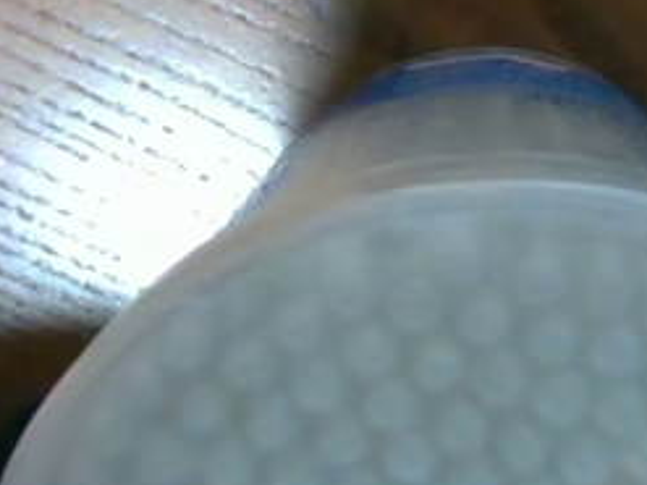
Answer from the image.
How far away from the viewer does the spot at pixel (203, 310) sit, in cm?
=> 6.5 cm.
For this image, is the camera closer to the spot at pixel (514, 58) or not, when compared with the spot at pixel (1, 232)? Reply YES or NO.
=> YES.
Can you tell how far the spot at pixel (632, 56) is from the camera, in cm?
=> 12.7 cm.
